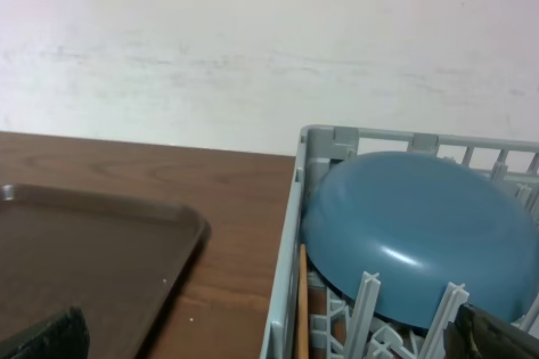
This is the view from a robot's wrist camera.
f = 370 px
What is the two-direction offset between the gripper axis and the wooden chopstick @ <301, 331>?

right by 1.0 inches, then down by 4.4 inches

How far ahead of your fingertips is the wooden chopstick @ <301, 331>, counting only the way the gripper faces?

4.7 inches

